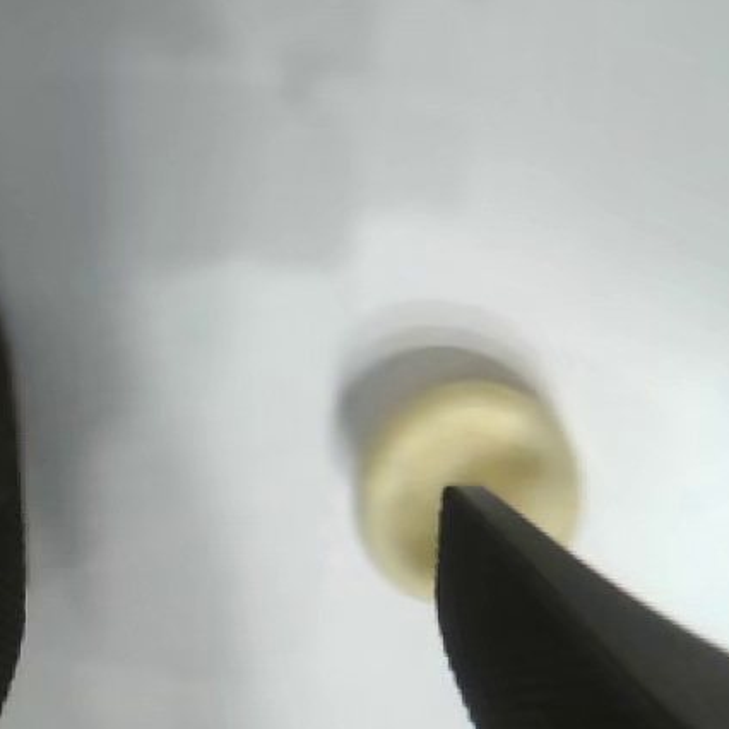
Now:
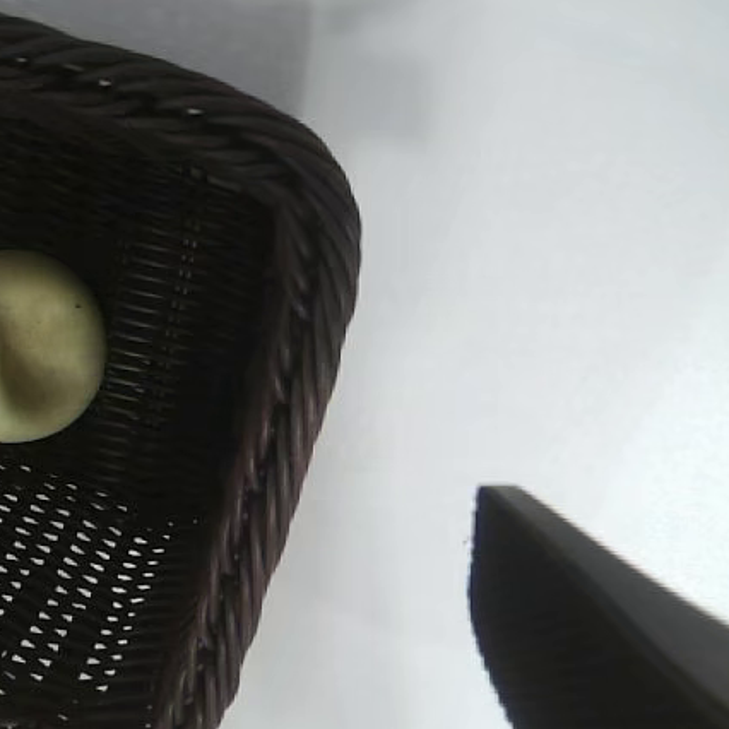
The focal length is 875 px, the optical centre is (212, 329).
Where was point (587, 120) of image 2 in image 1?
[250, 148]
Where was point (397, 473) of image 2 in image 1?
[179, 519]
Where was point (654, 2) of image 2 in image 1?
[277, 22]
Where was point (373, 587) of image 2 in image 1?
[188, 634]
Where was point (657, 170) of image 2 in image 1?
[324, 180]
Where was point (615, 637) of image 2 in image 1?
on the gripper
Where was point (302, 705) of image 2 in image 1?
out of view
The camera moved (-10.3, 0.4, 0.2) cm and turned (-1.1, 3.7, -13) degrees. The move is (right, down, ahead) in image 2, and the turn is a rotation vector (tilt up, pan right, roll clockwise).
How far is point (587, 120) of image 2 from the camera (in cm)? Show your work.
Match in image 1: (250, 148)
Lens distortion: small
Without the rotation = (250, 148) rotated by (1.1, -3.7, 13) degrees = (236, 138)
Shift in x = 236 - 587 = -351 px
Pixels from centre = 236 - 212 = 24 px
Depth = (focal length * move right - pixels from centre * move ahead) / shift = (875 * (-10.3) - 24 * 0.2) / (-351) = (-9012.5 - 4.8) / (-351) = -9017.3 / (-351) = 25.7 cm
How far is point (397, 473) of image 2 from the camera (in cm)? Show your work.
Match in image 1: (179, 519)
Lens distortion: small
Without the rotation = (179, 519) rotated by (1.1, -3.7, 13) degrees = (83, 484)
Shift in x = 83 - 397 = -314 px
Pixels from centre = 83 - 212 = -129 px
Depth = (focal length * move right - pixels from centre * move ahead) / shift = (875 * (-10.3) - (-129) * 0.2) / (-314) = (-9012.5 - (-25.8)) / (-314) = -8986.7 / (-314) = 28.6 cm
